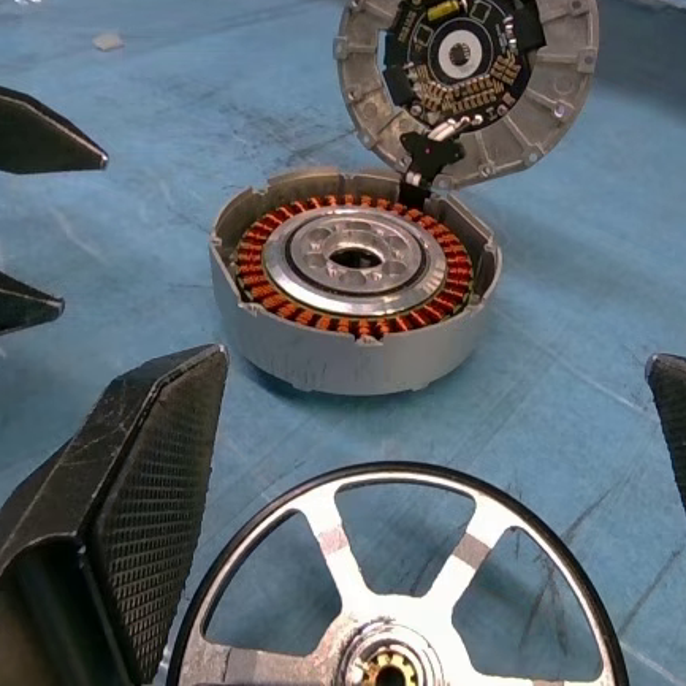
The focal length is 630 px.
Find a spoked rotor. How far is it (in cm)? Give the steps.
Location: (400, 605)
Opposite edges: (209, 573), (583, 573)
Size in the image = 583 - 209 = 374 px
True size ~ 7.4 cm
Distance = focal length * true size / size in the image = 630 * 7.4 / 374 = 12.5 cm
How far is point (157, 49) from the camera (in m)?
0.407
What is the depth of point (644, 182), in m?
0.317
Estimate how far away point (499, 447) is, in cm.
18.5
